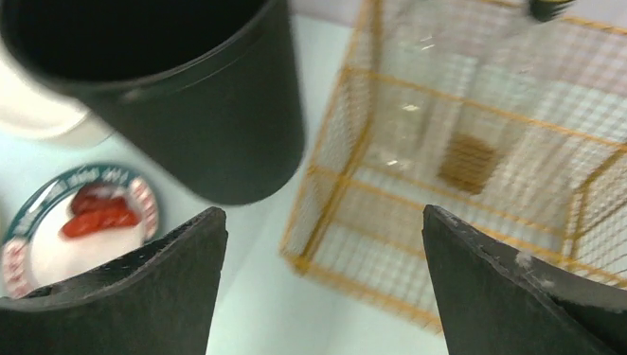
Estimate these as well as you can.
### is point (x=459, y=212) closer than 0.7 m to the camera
Yes

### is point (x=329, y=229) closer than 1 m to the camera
Yes

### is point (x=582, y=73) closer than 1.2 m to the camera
Yes

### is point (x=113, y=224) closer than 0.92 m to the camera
Yes

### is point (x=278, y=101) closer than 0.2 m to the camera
No

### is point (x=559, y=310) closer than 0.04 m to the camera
No

